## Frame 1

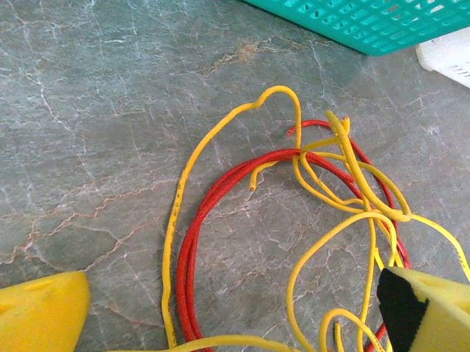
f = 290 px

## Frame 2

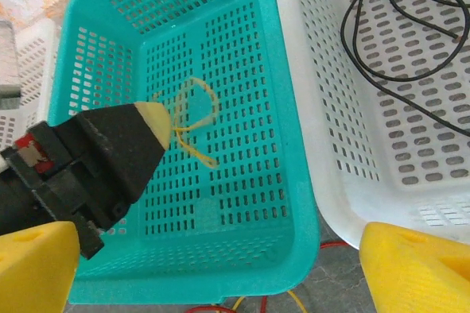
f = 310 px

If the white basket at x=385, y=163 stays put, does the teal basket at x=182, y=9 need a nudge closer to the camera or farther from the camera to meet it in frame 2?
closer

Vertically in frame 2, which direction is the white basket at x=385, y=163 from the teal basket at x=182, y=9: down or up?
down

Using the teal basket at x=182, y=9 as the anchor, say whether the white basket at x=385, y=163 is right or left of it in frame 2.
right

